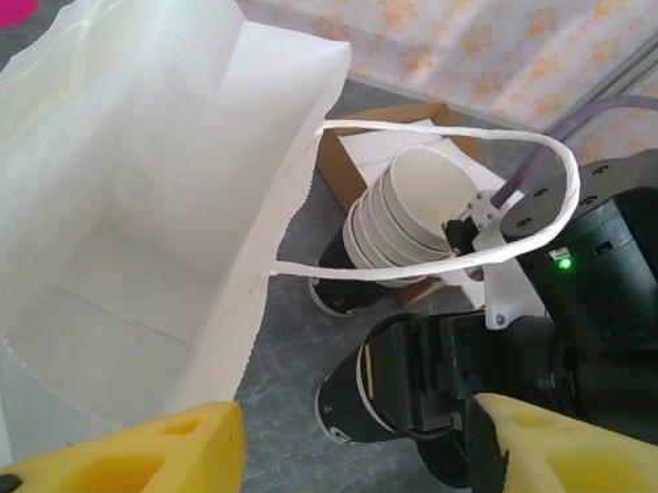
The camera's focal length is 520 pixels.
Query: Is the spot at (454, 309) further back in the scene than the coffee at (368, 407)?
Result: Yes
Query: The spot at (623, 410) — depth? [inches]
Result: About 8.4 inches
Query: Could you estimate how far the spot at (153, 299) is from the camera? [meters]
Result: About 0.432 meters
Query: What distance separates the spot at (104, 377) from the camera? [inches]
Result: About 15.2 inches
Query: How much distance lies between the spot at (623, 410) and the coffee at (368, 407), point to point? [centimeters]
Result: About 16.9 centimeters
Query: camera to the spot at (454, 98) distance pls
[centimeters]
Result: About 83.8 centimeters
